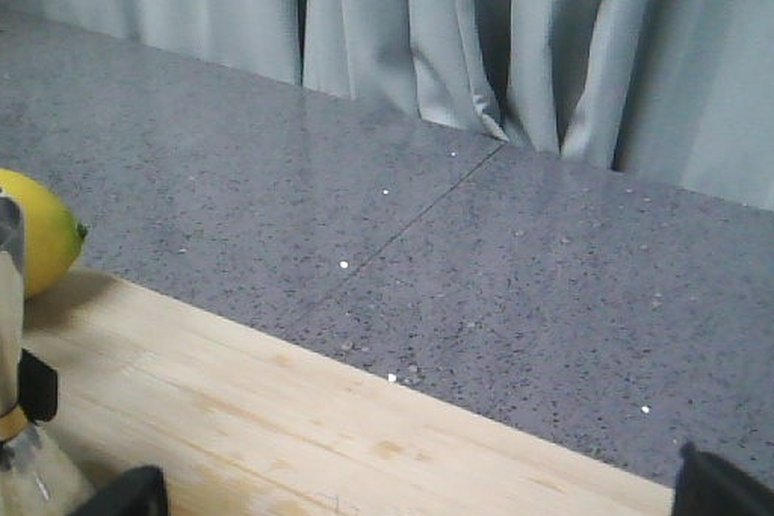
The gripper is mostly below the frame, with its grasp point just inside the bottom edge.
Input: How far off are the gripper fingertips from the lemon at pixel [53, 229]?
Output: 27.1 cm
